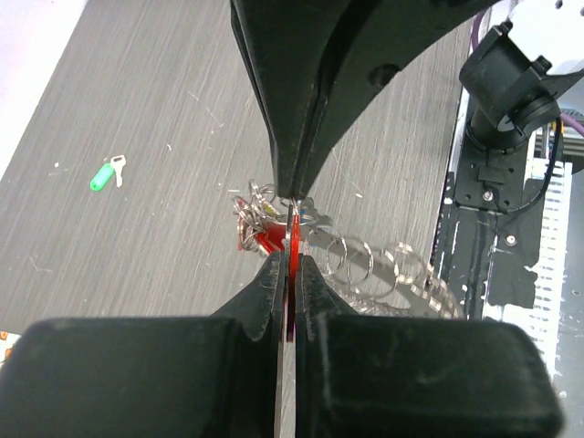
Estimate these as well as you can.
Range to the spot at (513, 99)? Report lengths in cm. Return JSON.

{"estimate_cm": 30.6}

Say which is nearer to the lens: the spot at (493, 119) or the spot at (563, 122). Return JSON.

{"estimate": "spot at (493, 119)"}

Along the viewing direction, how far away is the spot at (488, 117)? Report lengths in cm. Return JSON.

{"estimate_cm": 33.5}

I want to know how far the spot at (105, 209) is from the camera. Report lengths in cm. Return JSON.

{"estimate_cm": 54.0}

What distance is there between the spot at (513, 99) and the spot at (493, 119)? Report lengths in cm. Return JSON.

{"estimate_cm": 2.6}

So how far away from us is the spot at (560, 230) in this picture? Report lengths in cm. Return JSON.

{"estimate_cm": 38.3}

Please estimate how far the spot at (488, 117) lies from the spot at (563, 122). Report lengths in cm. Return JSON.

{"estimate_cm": 15.7}

